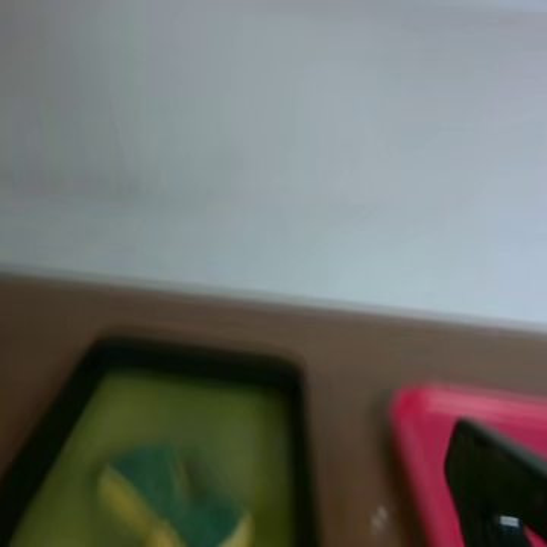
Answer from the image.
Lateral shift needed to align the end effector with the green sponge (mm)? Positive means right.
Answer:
-24
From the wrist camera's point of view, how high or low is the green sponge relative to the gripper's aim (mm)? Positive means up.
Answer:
-184
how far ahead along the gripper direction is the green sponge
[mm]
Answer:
134
